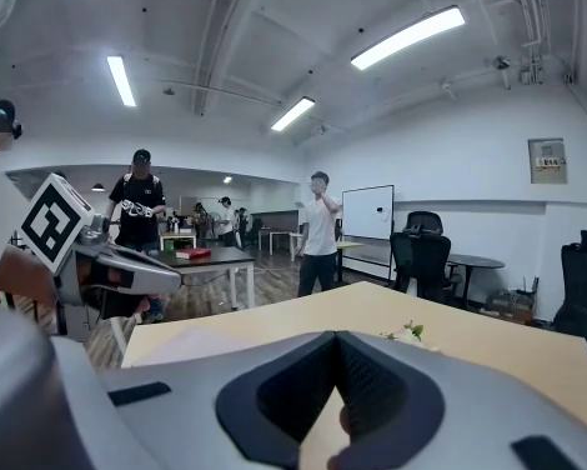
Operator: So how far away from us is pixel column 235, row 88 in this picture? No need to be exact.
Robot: 3.0 m.
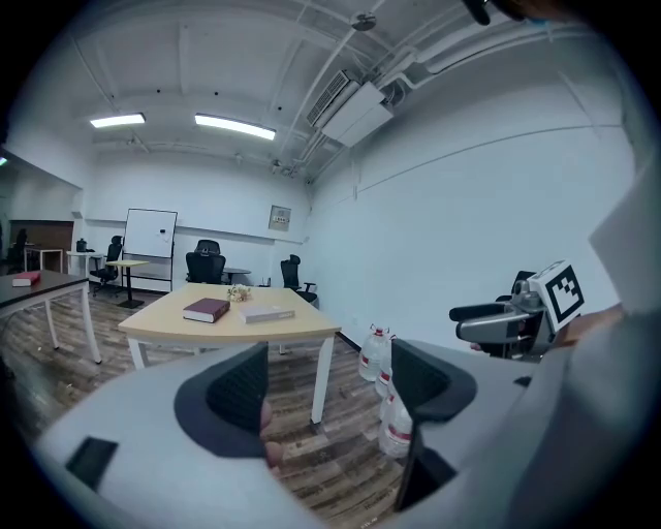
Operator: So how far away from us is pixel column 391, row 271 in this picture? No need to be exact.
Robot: 1.5 m.
